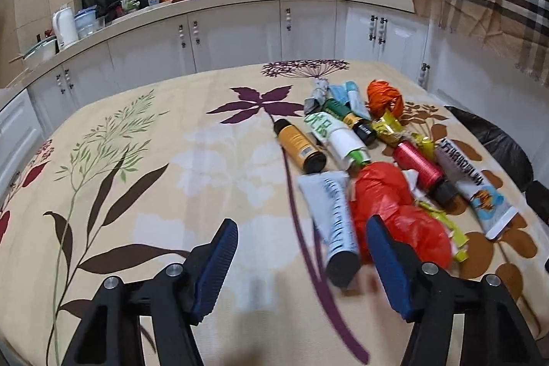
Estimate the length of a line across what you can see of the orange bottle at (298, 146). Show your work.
Physical span ≈ 2.3 cm
Endpoints: (288, 155), (308, 138)
Span in pixels = √((308 − 288)² + (155 − 138)²) = 26 px
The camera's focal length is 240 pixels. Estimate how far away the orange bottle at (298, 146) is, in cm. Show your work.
Distance = focal length × physical span / span in pixels = 240 × 2.3 / 26 = 21.2 cm
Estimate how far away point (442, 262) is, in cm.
11.2
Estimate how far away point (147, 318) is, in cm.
10.4
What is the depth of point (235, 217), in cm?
17.3
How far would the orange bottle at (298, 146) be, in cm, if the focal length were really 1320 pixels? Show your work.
Distance = focal length × physical span / span in pixels = 1320 × 2.3 / 26 = 116.8 cm
